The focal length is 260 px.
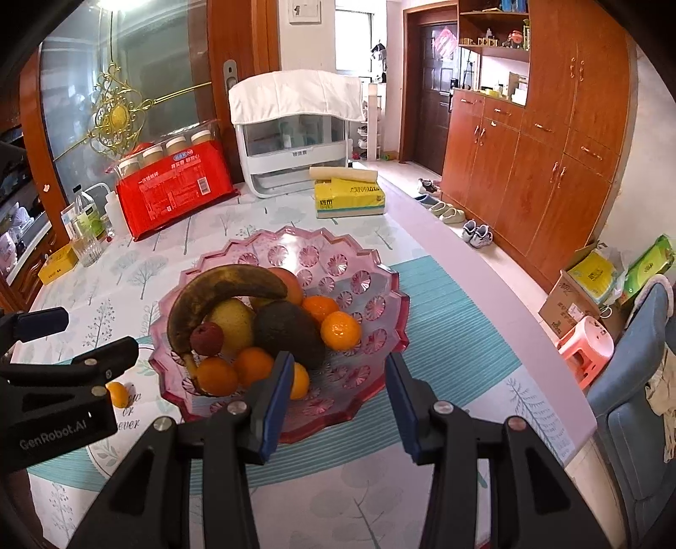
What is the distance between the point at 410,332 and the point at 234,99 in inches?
20.81

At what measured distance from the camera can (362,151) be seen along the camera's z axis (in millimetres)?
3048

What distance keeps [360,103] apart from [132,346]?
0.609 m

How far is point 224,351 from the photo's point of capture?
23.7cm

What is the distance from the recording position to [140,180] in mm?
425

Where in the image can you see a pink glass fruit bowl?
(380, 292)

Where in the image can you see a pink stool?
[587, 346]

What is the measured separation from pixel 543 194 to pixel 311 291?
1.644m

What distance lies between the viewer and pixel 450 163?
186.3 cm

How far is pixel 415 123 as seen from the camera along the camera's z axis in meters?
2.669

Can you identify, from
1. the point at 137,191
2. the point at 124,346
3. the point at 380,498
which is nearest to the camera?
the point at 124,346

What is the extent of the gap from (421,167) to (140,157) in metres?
3.144

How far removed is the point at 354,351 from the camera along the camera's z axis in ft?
0.846

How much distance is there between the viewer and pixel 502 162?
1.361 meters

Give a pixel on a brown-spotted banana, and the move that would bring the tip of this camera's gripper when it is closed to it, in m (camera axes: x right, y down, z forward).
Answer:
[220, 287], offset (-0.113, -0.039, 0.097)

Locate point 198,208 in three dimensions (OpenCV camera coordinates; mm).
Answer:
(-356, -208, 562)

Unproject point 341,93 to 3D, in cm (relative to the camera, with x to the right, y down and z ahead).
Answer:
(0.6, -43.2, 44.5)

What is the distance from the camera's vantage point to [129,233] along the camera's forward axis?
1.728 feet

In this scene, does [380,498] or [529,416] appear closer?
[380,498]

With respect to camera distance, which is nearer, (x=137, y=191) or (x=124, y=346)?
(x=124, y=346)
